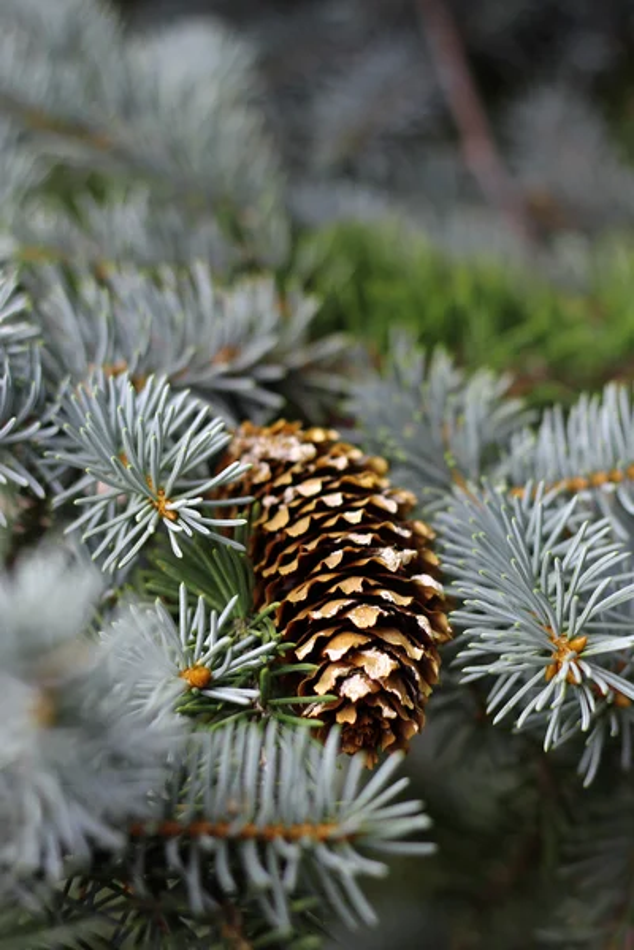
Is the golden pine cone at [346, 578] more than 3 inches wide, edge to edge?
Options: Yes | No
No
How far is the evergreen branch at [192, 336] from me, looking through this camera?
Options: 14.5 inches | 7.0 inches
14.5 inches
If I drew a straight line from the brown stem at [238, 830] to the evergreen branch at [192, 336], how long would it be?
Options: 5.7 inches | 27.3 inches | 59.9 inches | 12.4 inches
5.7 inches
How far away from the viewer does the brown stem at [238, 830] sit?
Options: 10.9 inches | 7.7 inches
10.9 inches
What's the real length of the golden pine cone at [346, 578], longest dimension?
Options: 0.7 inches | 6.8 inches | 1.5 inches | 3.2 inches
3.2 inches
